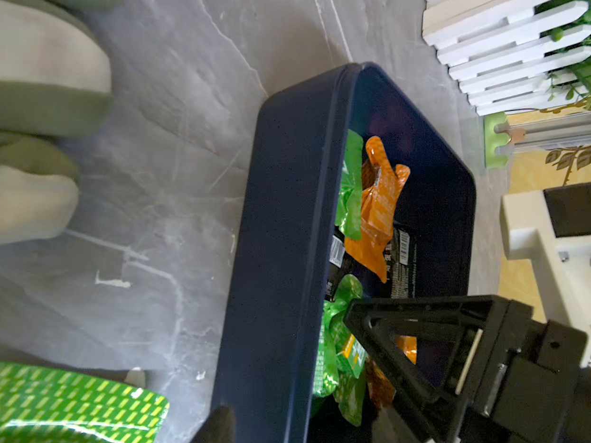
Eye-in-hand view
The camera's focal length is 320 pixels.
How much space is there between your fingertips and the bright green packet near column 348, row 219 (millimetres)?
The fingertips are 130 millimeters from the bright green packet near column 348, row 219.
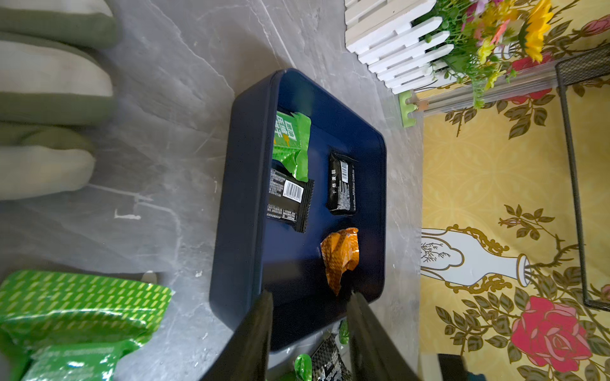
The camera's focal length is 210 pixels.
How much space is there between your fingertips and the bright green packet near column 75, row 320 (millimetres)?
The fingertips are 121 millimeters from the bright green packet near column 75, row 320.
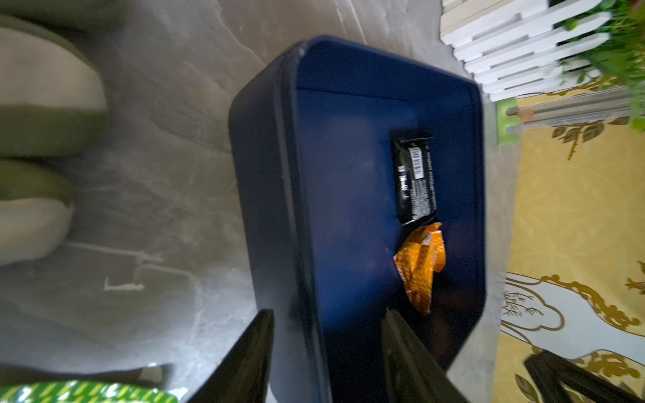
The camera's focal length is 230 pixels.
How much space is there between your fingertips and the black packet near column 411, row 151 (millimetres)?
The fingertips are 156 millimeters from the black packet near column 411, row 151.
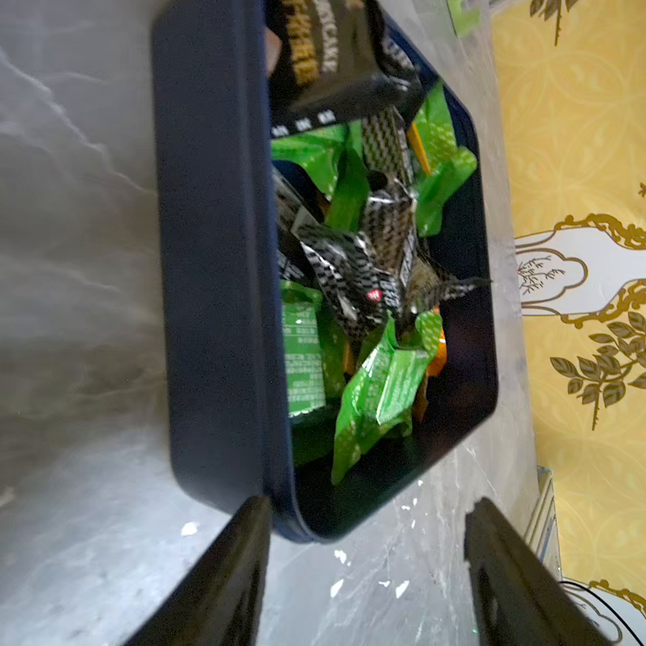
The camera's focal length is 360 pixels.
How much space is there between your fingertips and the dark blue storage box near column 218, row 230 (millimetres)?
The fingertips are 88 millimeters from the dark blue storage box near column 218, row 230.
